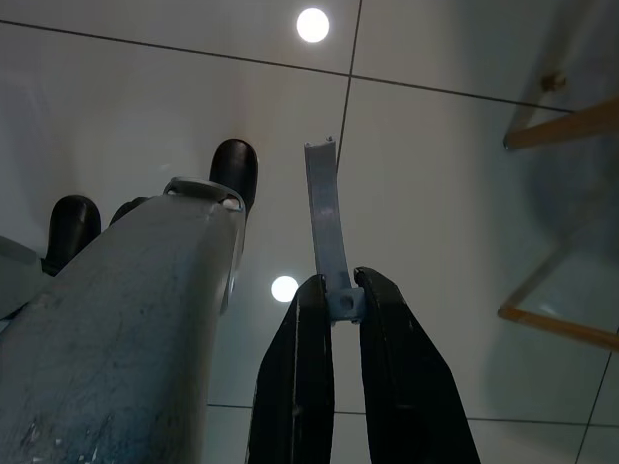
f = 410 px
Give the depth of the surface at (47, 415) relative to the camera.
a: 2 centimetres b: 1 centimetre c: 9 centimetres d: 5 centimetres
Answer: c
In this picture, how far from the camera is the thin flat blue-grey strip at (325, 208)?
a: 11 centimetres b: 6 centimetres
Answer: a
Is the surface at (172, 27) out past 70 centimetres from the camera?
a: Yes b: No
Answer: b
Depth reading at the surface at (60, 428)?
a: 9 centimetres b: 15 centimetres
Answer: a
